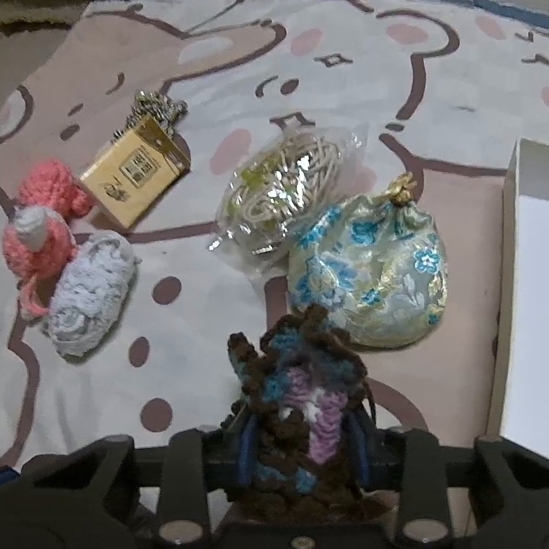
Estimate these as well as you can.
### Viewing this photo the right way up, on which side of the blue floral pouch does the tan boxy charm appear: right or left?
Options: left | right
left

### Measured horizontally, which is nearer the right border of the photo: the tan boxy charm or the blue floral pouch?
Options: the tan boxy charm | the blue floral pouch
the blue floral pouch

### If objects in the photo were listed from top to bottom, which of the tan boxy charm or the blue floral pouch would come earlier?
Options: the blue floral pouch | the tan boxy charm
the tan boxy charm

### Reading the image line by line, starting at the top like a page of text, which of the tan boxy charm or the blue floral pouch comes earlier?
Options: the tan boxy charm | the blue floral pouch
the tan boxy charm

